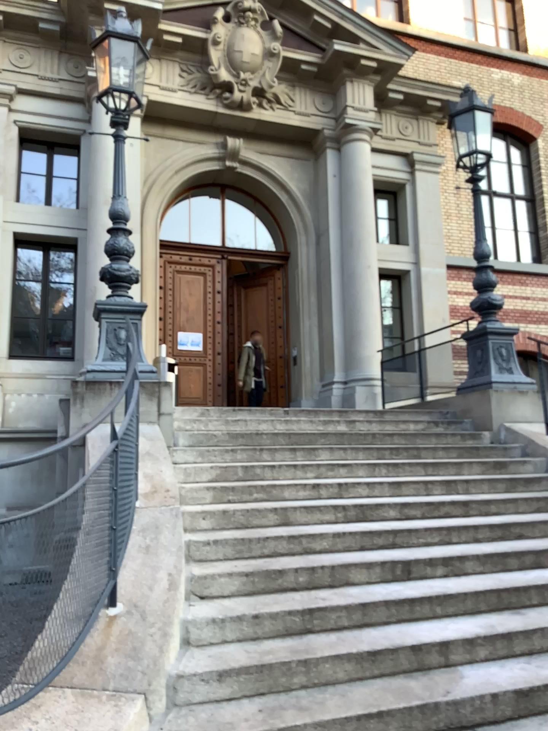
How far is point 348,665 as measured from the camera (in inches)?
113

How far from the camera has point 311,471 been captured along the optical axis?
4.93 meters

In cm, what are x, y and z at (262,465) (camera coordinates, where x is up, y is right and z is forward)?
(-88, -8, 495)

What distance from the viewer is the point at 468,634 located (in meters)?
3.12

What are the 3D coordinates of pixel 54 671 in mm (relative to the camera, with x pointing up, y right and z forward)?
(-1246, -870, 2400)

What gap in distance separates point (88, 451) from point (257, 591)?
1332 millimetres

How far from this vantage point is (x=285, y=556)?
3.65 metres

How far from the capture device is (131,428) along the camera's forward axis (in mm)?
3373

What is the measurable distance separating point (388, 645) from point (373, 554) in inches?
33.6

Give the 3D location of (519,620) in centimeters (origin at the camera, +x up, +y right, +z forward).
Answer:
(-140, 132, 322)

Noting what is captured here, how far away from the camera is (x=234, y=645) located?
2.88 m

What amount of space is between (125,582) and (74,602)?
57 centimetres

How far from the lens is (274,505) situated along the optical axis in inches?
168

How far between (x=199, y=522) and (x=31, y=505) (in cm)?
173

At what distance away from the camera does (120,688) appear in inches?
93.0

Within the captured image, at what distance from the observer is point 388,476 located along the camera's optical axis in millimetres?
4965
